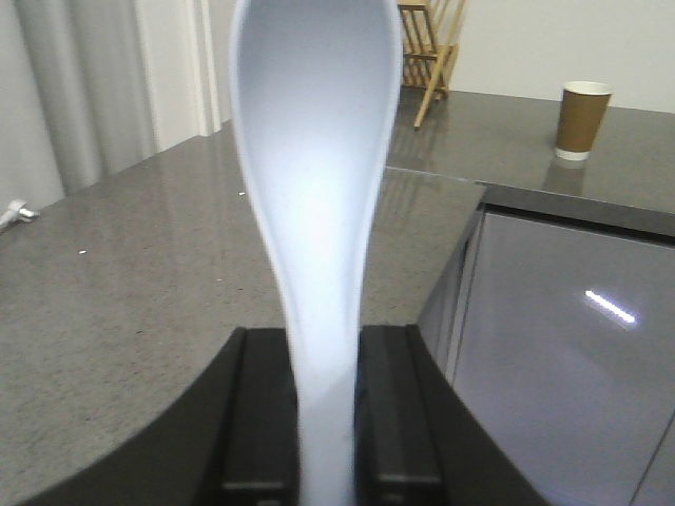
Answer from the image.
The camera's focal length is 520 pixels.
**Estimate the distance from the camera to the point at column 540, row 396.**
108.0 centimeters

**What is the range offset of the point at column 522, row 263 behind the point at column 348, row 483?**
87.0 centimeters

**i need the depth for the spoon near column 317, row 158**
11.7 centimeters

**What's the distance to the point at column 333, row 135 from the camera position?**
11.7 centimeters

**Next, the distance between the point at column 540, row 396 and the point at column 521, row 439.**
13.4 centimeters

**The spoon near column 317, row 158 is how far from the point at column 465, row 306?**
100.0 centimeters

